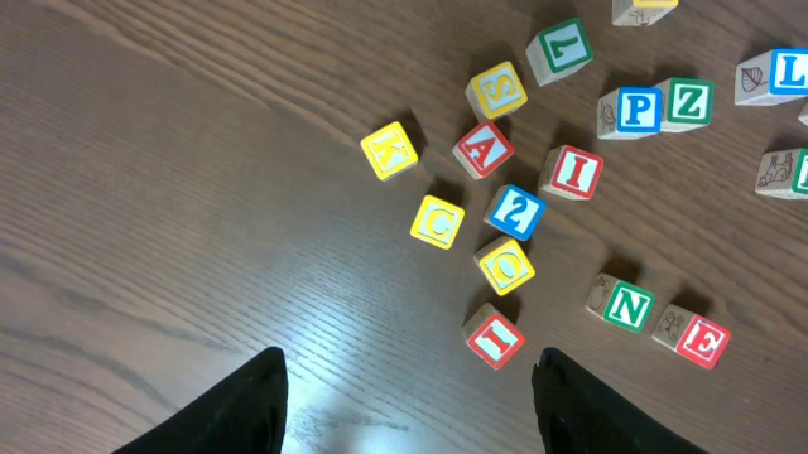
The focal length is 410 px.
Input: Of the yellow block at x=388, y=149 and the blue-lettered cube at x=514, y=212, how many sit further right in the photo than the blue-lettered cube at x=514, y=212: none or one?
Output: none
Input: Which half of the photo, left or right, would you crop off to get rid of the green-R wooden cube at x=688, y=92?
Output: right
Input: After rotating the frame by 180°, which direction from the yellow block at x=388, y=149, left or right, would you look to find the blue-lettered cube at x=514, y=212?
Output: left
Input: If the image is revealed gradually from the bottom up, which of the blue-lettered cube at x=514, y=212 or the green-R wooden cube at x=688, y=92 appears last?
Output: the green-R wooden cube
